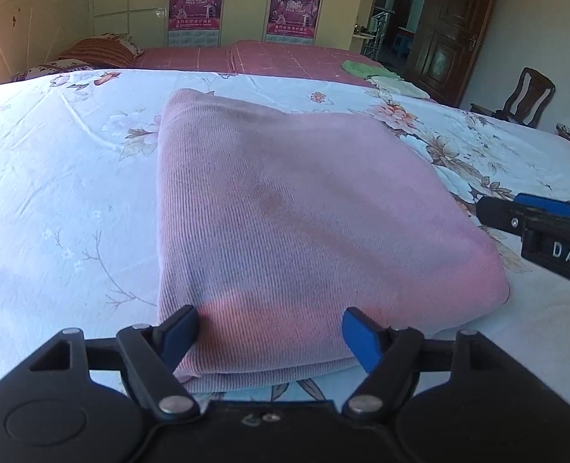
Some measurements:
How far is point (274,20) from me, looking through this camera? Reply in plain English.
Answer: Somewhere near 208.9 centimetres.
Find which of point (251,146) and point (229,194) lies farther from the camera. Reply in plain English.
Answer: Looks like point (251,146).
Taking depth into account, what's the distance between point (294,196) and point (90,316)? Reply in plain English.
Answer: About 14.8 centimetres.
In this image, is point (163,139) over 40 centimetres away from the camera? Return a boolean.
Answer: False
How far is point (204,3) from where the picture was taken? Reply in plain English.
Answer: 186.1 centimetres.
